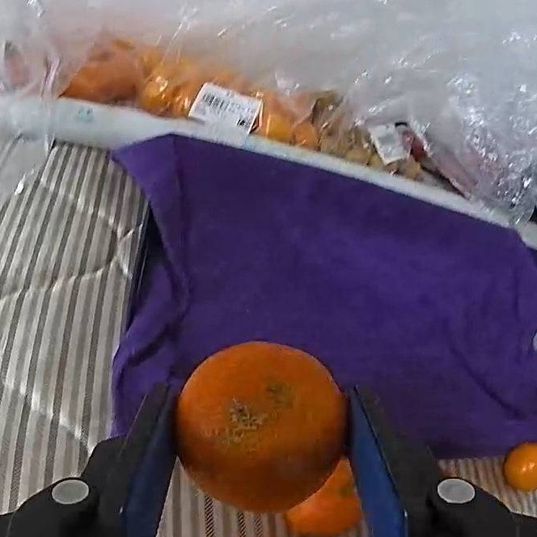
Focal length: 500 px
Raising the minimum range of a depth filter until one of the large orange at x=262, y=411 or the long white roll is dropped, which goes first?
the large orange
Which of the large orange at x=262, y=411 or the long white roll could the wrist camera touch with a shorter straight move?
the large orange
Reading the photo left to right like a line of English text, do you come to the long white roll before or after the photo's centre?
before
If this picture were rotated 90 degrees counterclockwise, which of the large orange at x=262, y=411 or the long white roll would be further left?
the long white roll
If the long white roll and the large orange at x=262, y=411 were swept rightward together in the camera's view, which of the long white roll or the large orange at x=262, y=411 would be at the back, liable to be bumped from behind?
the long white roll
